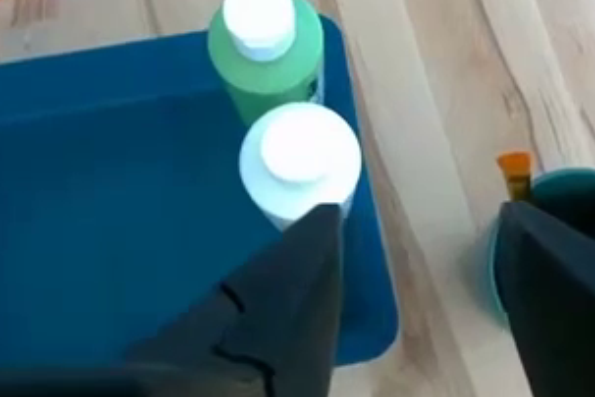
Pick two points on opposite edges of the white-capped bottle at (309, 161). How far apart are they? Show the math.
Actual span ≈ 5.0 cm
Edge pixels: (240, 175), (359, 151)
Span in pixels = √((359 − 240)² + (175 − 151)²) = 121 px
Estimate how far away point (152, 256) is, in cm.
38.0
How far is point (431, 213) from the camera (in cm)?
39.6
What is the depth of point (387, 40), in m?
0.42
